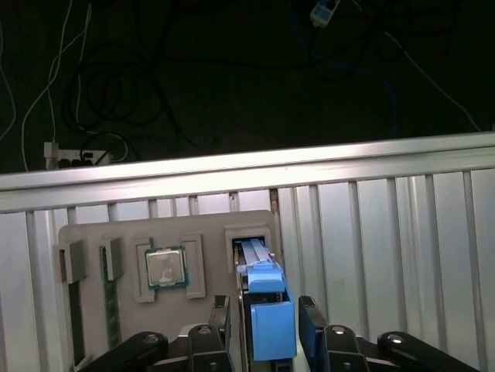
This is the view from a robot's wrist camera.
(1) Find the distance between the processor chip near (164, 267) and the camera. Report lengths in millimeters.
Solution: approx. 278 millimeters
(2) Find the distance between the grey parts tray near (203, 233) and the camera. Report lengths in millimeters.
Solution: approx. 290 millimeters
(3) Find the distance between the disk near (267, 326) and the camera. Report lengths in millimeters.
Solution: approx. 143 millimeters
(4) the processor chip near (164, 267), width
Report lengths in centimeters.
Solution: approx. 3.5 centimeters
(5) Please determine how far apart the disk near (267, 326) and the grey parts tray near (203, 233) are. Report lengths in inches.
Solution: approx. 6.2 inches
